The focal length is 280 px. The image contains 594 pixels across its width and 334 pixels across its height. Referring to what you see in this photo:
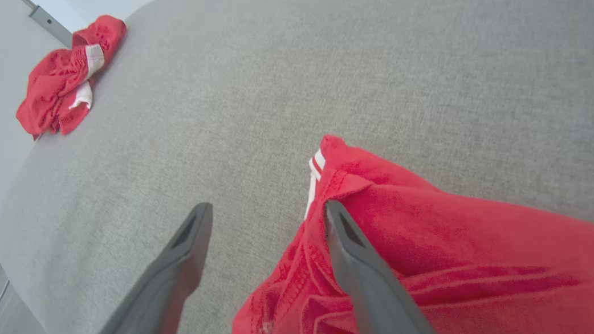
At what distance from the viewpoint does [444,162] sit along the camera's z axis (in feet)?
0.491

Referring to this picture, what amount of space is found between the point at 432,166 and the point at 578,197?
59mm

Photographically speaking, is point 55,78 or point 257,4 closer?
point 257,4

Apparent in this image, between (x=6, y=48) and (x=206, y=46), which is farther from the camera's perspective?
(x=6, y=48)

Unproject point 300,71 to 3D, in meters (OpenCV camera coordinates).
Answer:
(0.002, -0.072, 0.224)

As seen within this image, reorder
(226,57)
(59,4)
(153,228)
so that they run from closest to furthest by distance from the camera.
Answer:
1. (153,228)
2. (226,57)
3. (59,4)

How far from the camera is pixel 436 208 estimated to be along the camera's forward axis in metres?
0.112

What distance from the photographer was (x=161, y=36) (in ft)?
1.199

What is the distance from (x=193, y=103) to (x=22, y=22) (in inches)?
38.00

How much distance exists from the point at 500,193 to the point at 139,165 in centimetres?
26.5

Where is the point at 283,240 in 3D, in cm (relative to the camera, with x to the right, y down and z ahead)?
(-0.8, 4.3, 16.1)

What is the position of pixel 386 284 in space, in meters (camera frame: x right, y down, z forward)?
(0.024, 0.031, 0.071)

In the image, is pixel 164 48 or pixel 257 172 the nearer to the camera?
pixel 257 172

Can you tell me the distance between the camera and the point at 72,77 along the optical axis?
360mm

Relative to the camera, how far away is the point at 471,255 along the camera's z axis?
0.104 meters

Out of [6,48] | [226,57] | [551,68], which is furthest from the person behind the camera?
[6,48]

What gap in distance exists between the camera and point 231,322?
0.500 ft

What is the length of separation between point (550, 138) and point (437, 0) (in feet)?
0.428

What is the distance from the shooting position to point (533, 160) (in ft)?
0.445

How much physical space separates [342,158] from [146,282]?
10.2 cm

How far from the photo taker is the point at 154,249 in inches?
7.79

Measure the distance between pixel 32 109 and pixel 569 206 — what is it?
53.0 centimetres

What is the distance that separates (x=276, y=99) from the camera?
21.8 cm
